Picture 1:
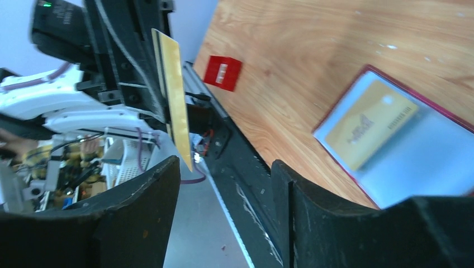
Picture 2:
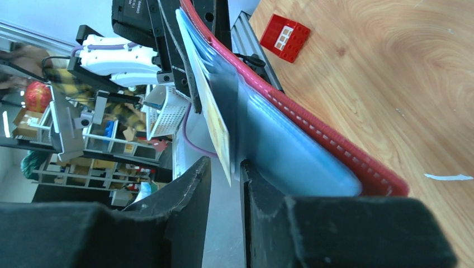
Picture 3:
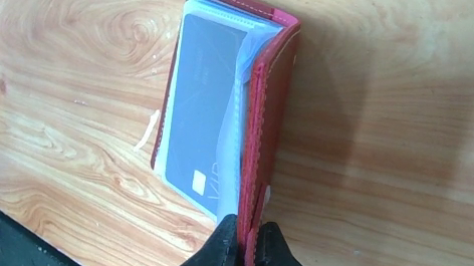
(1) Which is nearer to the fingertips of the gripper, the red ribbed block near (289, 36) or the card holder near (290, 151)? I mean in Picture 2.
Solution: card holder
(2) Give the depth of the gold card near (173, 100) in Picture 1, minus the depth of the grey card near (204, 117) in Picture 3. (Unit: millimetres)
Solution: -45
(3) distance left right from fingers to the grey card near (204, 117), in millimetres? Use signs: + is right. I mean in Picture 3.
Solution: -24
